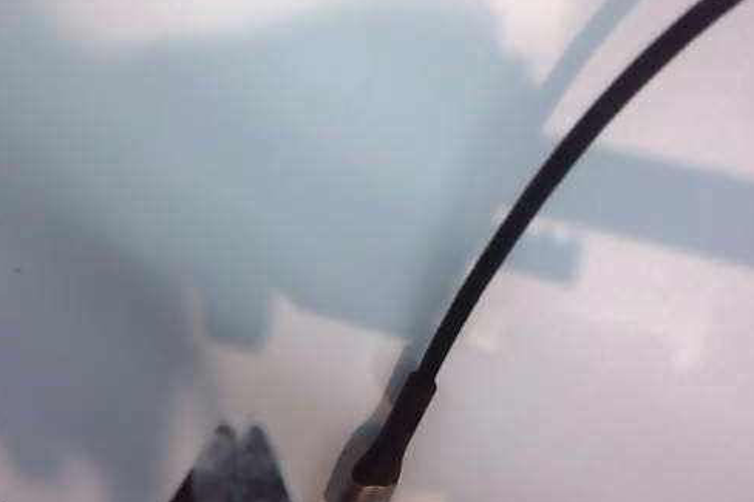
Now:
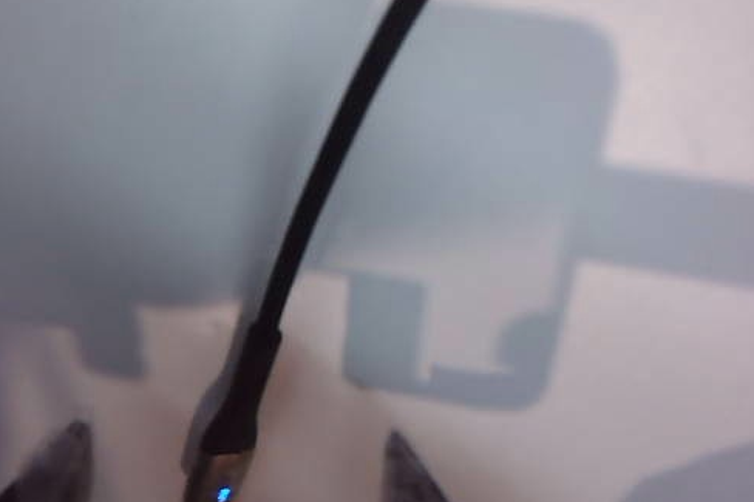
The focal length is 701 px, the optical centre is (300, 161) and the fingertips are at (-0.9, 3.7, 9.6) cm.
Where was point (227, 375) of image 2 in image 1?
[381, 410]
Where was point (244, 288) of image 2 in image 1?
[407, 337]
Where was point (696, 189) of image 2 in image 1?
out of view
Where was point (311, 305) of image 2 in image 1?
[463, 366]
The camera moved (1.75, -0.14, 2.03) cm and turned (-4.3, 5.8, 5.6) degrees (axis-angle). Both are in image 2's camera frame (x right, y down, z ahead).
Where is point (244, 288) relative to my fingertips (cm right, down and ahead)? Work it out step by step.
Match in image 1: (407, 337)
Lens distortion: small
Without the rotation = (407, 337) rotated by (4.3, -5.8, -5.6) degrees = (348, 273)
Disparity in x = 348 − 244 = 104 px
Pixels from centre = 348 − 300 = 48 px
Depth = (focal length × move right − pixels from centre × move ahead) / disparity = (701 × 1.75 − 48 × 2.03) / 104 = (1226.75 − 97.44) / 104 = 1129.31 / 104 = 10.9 cm
Right of the camera = (x − centre x) × depth / focal length = (244 − 300) × 10.9 / 701 = -0.9 cm
Down from the camera = (y − centre y) × depth / focal length = (288 − 161) × 10.9 / 701 = 2.0 cm
Offset = (right, down, depth) − fingertips = (-0.9, 2.0, 10.9) − (-0.9, 3.7, 9.6) = (0.0, -1.7, 1.3) cm
Between the fingers? no
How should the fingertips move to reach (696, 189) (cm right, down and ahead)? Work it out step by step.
Match in image 1: out of view, so can't triangulate
Depth ≈ 9.8 cm
Right of the camera = (x − centre x) × depth / focal length = (696 − 300) × 9.8 / 701 = 5.5 cm
Down from the camera = (y − centre y) × depth / focal length = (189 − 161) × 9.8 / 701 = 0.4 cm
Offset = (right, down, depth) − fingertips = (5.5, 0.4, 9.8) − (-0.9, 3.7, 9.6) = (6.4, -3.3, 0.2) cm
Between the fingers? no
